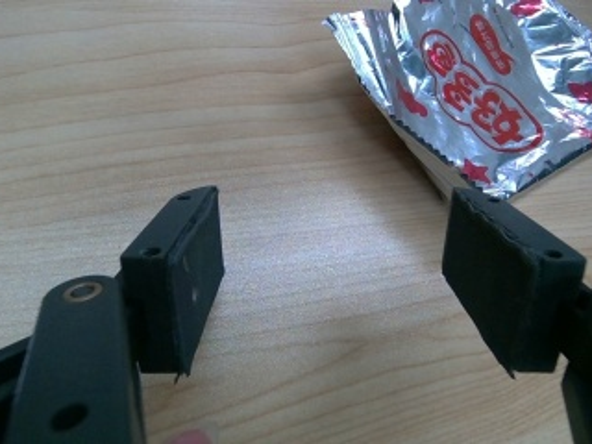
**Question:** hey which is further back, pixel (526, 123) or pixel (409, 209)
**Answer:** Of pixel (526, 123) and pixel (409, 209), the more remote from the camera is pixel (526, 123).

**Question:** Any idea how far pixel (509, 221) is from pixel (56, 108) (millimeters)?
**Answer:** Measured in 3D, the distance from pixel (509, 221) to pixel (56, 108) is 138 mm.

**Question:** How much distance separates the camera from pixel (56, 108) (millimeters)?
**Answer:** The estimated depth of pixel (56, 108) from the camera is 132 mm.

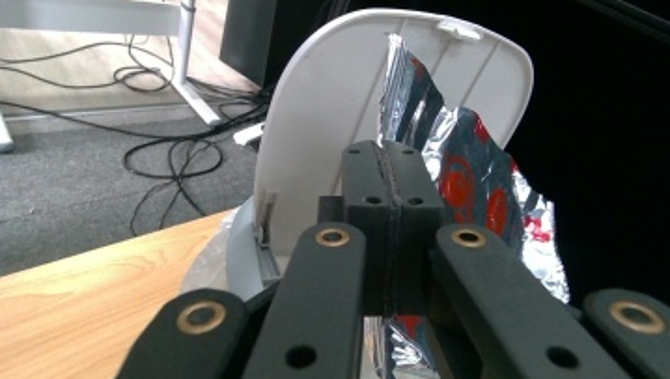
**Question:** hey which is further back, pixel (251, 273) or pixel (122, 60)
**Answer:** Of pixel (251, 273) and pixel (122, 60), the more remote from the camera is pixel (122, 60).

**Question:** Any idea how far pixel (200, 126) is from pixel (56, 2) (millimeters)?
**Answer:** Measured in 3D, the distance from pixel (200, 126) to pixel (56, 2) is 659 mm.

**Question:** How much distance separates the camera from pixel (200, 126) (millimeters)?
**Answer:** The estimated depth of pixel (200, 126) from the camera is 1809 mm.

